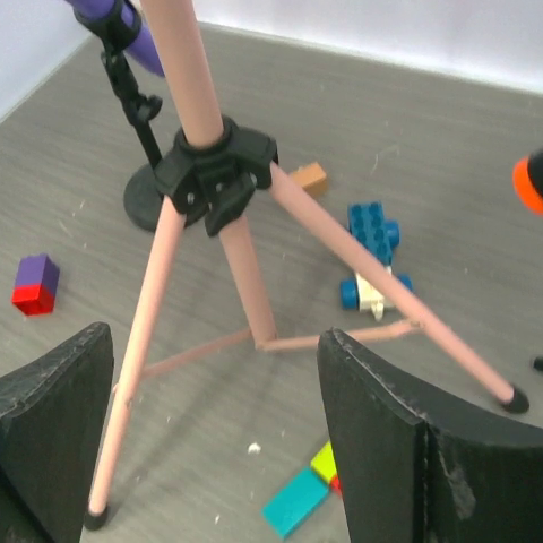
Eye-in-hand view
To nudge the purple-and-red toy brick near (37, 272) with the gripper, which way should the gripper head, left or right, from the camera's view? -> left
Would it be wrong to say the gripper is to the right of the purple-and-red toy brick near (37, 272) in the wrist camera image? -> no
